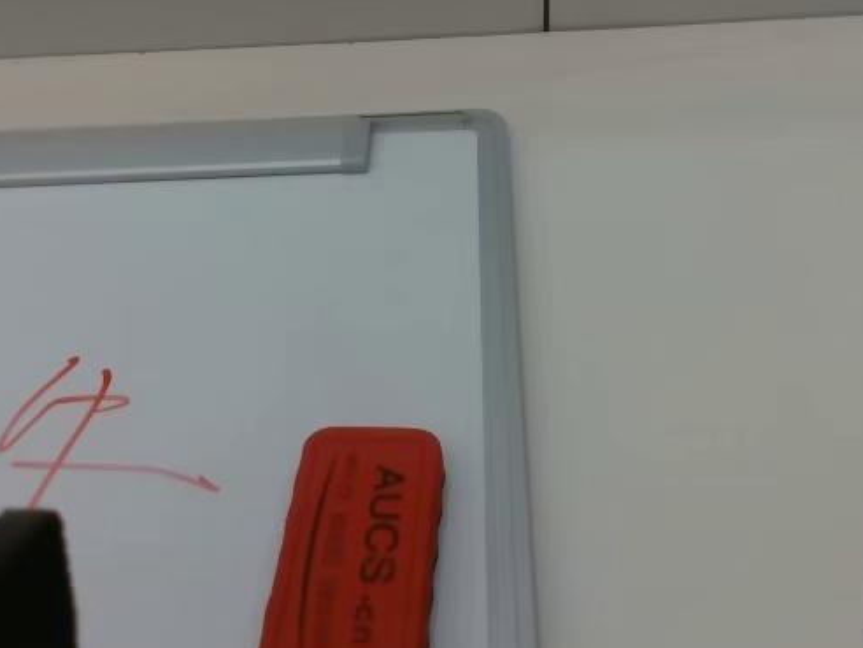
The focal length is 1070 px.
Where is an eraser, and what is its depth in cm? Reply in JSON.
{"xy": [355, 561], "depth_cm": 38.6}
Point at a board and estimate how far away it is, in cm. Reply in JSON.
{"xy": [232, 280], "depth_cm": 52.0}
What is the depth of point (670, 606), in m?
0.395
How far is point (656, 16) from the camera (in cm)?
64.7
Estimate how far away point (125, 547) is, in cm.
42.4
